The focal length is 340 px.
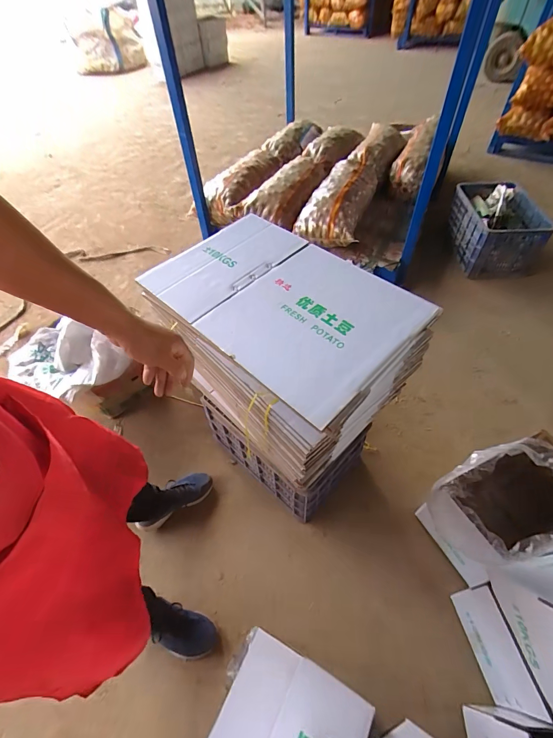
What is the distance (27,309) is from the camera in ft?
6.570

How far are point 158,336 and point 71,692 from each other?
0.580 meters

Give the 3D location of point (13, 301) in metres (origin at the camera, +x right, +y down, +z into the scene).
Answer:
(-1.559, -0.400, 2.040)

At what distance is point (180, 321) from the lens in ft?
2.711

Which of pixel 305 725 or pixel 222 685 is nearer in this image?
pixel 305 725

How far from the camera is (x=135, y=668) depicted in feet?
3.223

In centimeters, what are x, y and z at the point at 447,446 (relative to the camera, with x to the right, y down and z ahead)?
(65.4, 29.4, 131.5)

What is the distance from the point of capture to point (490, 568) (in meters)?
0.843

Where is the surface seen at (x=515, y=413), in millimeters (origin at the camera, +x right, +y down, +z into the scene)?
(989, 183, 1424)

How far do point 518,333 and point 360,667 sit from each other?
153.8cm

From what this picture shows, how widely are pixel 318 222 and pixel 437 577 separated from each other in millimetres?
1635

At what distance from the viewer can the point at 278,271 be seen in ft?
2.926

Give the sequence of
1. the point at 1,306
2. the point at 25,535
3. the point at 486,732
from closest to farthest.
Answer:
the point at 25,535
the point at 486,732
the point at 1,306

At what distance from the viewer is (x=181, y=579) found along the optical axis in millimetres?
1131

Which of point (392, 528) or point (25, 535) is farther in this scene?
point (392, 528)

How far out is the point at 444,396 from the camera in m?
1.468

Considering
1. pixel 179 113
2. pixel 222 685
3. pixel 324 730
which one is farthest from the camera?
pixel 179 113

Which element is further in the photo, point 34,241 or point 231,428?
point 231,428

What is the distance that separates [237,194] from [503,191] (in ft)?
4.904

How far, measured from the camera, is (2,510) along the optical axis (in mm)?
350

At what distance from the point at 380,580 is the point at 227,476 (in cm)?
62.7

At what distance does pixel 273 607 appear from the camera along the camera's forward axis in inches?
41.97

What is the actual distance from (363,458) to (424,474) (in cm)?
22.6
